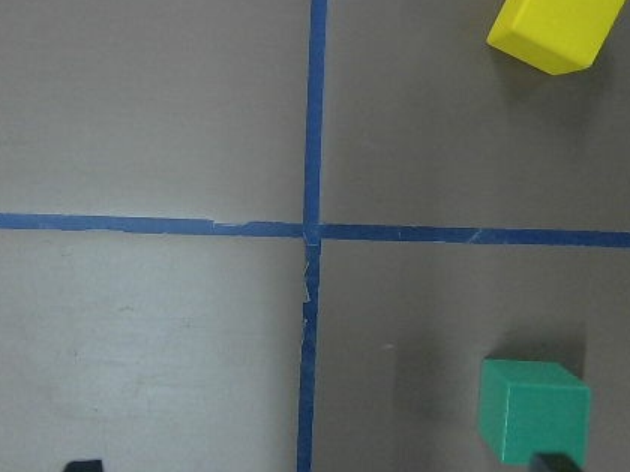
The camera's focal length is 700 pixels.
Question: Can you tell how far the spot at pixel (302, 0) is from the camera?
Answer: About 426 millimetres.

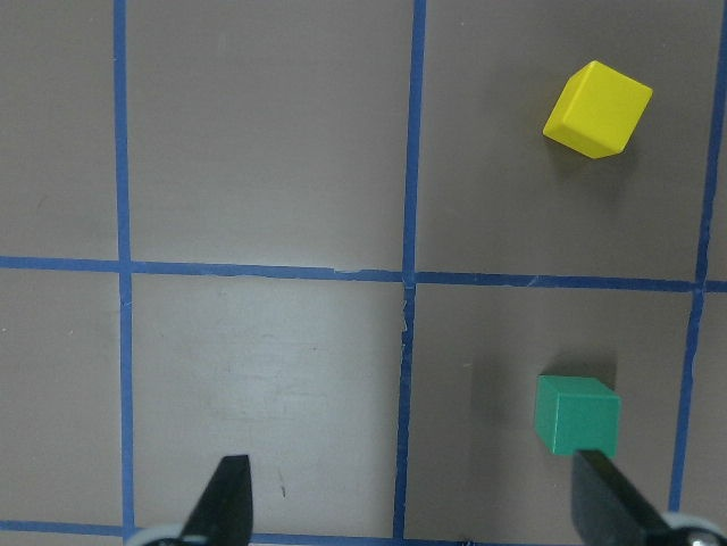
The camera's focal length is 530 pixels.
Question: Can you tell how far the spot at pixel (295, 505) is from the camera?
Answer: About 466 millimetres.

